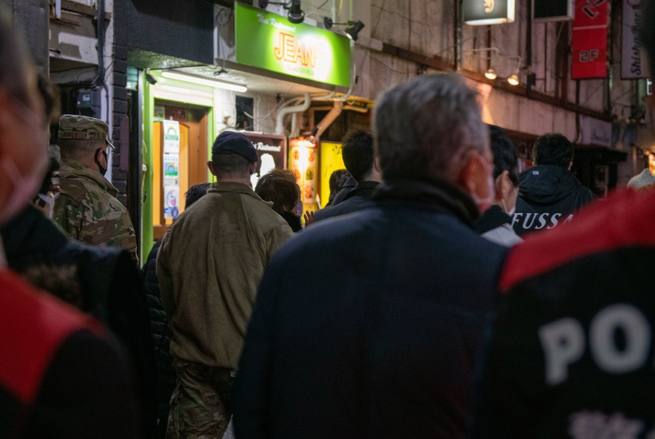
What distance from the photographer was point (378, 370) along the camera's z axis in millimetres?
1911

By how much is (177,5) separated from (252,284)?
545cm

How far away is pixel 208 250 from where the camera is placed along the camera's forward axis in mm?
4418

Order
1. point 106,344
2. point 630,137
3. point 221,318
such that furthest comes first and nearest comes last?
point 630,137 > point 221,318 > point 106,344

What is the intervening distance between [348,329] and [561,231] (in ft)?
2.92

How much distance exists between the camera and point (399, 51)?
13.8 m

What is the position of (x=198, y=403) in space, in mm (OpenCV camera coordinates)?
(-773, 1098, 4543)

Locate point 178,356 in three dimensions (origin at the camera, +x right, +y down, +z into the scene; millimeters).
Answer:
(-878, 808, 4477)

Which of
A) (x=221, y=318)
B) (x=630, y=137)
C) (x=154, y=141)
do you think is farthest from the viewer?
(x=630, y=137)

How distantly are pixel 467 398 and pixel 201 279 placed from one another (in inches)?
109

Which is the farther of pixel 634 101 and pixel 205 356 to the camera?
pixel 634 101

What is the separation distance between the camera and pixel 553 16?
55.1 ft

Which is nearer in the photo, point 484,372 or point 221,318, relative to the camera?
point 484,372

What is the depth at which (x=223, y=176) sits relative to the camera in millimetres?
4629

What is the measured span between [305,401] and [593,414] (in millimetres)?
1030

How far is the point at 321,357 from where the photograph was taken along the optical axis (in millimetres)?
2000

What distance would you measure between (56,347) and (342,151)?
4.39m

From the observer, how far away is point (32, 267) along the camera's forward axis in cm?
153

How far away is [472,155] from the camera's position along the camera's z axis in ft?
6.57

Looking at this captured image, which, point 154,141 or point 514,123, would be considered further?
point 514,123

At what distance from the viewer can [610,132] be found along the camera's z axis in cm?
2445

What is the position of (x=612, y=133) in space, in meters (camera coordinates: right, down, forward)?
(9.27, -2.80, 24.69)

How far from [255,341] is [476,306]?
633 mm
